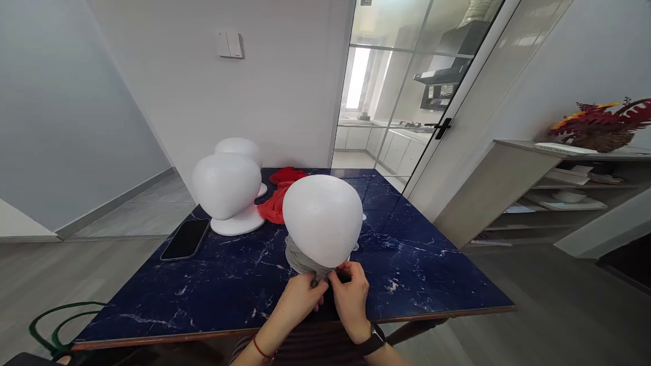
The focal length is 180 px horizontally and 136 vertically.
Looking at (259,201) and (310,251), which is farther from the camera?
(259,201)

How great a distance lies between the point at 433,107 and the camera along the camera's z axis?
308.2 cm

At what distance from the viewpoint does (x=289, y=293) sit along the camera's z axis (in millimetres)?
297

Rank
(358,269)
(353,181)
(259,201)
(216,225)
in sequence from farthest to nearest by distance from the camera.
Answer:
1. (353,181)
2. (259,201)
3. (216,225)
4. (358,269)

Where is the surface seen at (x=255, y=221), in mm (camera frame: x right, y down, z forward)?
(-215, 157, 527)

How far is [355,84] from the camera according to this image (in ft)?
10.047

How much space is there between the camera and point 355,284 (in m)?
0.337

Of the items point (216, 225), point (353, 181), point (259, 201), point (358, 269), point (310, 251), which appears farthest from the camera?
point (353, 181)

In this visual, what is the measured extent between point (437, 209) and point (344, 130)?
2.279 meters

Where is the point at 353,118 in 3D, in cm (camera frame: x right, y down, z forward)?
(52.1, -159.9, 323.7)

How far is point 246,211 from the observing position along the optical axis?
492 millimetres

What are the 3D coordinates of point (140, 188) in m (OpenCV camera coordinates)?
(-2.152, 0.090, 1.944)

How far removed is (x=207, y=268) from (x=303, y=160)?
68.6cm

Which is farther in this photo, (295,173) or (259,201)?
(295,173)

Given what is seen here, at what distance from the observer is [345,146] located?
328.2cm

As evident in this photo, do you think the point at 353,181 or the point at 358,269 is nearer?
the point at 358,269

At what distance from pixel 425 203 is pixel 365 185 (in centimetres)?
95.5

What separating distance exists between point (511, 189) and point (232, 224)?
1457 millimetres

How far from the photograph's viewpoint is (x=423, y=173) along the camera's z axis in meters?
1.422

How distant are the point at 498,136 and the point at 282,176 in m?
1.247

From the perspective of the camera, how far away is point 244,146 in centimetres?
53.6

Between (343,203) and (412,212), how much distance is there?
0.471 m

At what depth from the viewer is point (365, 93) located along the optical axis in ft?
9.945
